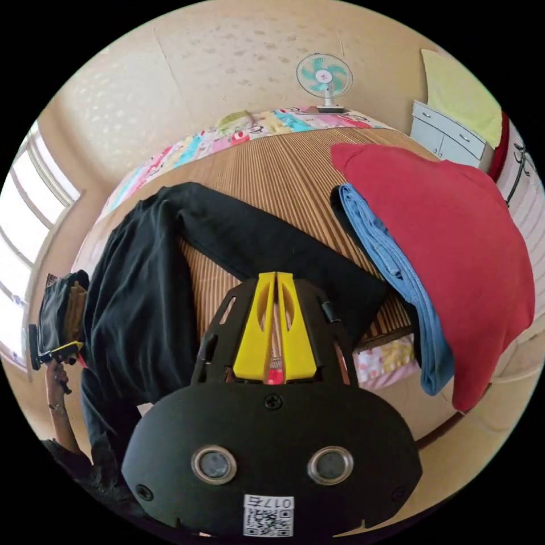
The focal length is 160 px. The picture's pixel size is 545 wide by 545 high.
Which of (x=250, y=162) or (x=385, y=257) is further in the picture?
(x=250, y=162)

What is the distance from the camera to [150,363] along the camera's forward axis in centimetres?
23.7

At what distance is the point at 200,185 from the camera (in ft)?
1.620

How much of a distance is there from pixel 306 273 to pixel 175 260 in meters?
0.284

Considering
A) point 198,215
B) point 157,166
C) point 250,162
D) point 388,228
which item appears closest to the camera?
point 388,228

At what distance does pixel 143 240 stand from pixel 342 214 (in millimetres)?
578

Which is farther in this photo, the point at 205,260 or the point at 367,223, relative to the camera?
the point at 205,260

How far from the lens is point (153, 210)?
18.68 inches

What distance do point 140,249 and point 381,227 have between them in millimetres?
608

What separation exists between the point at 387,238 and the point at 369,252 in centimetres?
3.9

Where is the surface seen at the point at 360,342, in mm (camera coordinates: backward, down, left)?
(-206, 104, -131)

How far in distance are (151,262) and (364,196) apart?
485mm

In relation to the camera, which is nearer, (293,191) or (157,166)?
(293,191)

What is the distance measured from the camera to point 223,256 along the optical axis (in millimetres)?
311

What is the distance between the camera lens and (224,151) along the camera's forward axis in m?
0.659

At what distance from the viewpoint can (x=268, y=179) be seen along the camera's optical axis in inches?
17.16

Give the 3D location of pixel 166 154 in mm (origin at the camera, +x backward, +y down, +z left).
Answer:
(-1036, -1088, 962)

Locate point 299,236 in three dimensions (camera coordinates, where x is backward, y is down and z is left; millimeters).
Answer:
(-302, -68, -52)

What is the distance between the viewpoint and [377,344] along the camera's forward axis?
0.200m

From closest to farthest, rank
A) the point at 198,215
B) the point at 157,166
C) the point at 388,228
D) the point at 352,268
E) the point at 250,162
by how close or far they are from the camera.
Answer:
the point at 388,228 < the point at 352,268 < the point at 198,215 < the point at 250,162 < the point at 157,166

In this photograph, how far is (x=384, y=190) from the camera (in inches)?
6.45

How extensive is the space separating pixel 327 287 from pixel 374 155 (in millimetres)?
214

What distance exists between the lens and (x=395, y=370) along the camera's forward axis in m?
0.183
